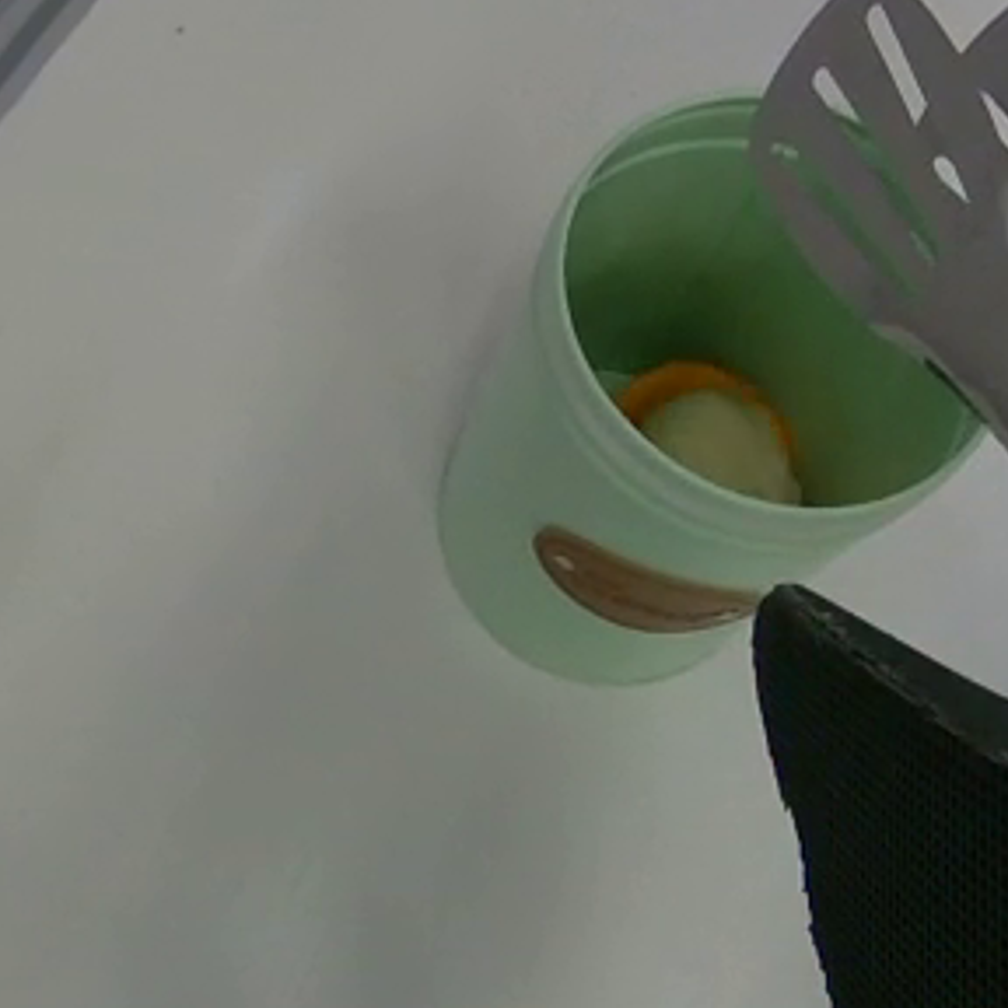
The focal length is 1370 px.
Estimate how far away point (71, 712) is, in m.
0.402
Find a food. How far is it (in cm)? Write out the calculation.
Pixel: (698, 411)
Edges: (641, 375), (796, 478)
Apparent size = √((796 - 641)² + (478 - 375)²) = 186 px
Actual size ≈ 5.4 cm
Distance = focal length × actual size / apparent size = 1370 × 5.4 / 186 = 39.8 cm
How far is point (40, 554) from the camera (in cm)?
42.0
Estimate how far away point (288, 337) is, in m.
0.456
